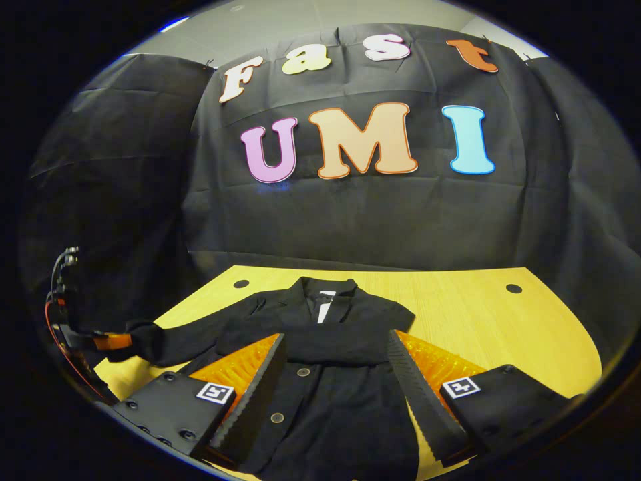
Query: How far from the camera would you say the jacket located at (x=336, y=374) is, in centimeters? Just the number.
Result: 28.1
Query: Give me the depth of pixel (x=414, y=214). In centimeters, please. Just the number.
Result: 71.4
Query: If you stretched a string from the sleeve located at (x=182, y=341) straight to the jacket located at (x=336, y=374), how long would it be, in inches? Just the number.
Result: 13.5
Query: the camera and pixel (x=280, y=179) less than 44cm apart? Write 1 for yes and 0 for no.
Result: 0
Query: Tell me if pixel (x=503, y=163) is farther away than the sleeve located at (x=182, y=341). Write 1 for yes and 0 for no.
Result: 1
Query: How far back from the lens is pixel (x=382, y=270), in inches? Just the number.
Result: 32.3
